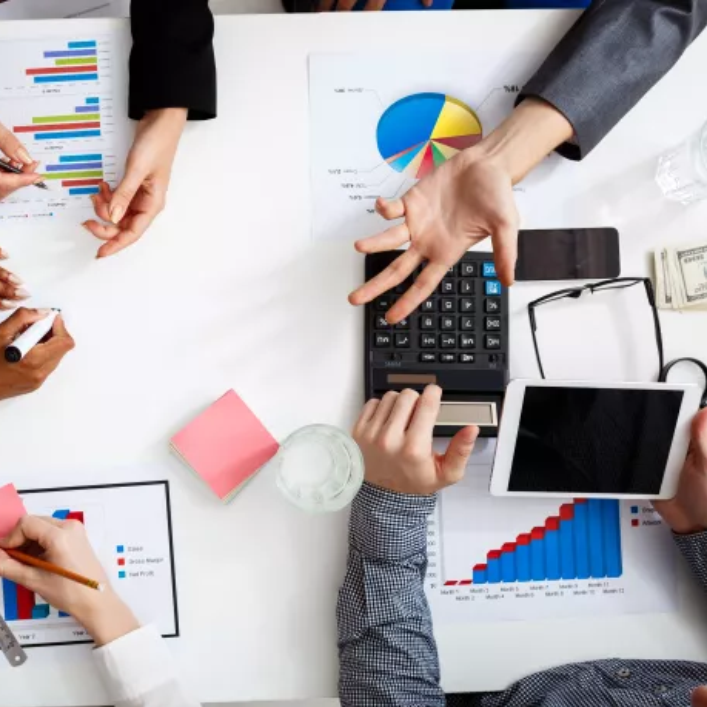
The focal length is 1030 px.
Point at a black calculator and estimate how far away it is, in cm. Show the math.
Pixel: (444, 342)
Edge pixels: (399, 251), (481, 435)
Span in pixels = √((481 - 399)² + (435 - 251)²) = 201 px
Real span ≈ 19.7 cm
Distance from the camera = focal length × real span / span in pixels = 1030 × 19.7 / 201 = 101.0 cm
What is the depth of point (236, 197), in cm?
102.8
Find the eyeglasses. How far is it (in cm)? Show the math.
Pixel: (595, 290)
Edge pixels: (529, 316), (655, 301)
Span in pixels = √((655 - 529)² + (316 - 301)²) = 127 px
Real span ≈ 12.7 cm
Distance from the camera = focal length × real span / span in pixels = 1030 × 12.7 / 127 = 103.0 cm
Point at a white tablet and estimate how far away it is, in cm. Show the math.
Pixel: (593, 439)
Edge pixels: (498, 447), (689, 432)
Span in pixels = √((689 - 498)² + (447 - 432)²) = 192 px
Real span ≈ 18.5 cm
Distance from the camera = focal length × real span / span in pixels = 1030 × 18.5 / 192 = 99.2 cm
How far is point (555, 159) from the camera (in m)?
1.033
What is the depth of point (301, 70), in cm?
102.9
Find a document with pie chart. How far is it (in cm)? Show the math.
Pixel: (405, 131)
Edge pixels: (313, 156), (535, 70)
Span in pixels = √((535 - 313)² + (156 - 70)²) = 238 px
Real span ≈ 23.8 cm
Distance from the camera = focal length × real span / span in pixels = 1030 × 23.8 / 238 = 103.0 cm
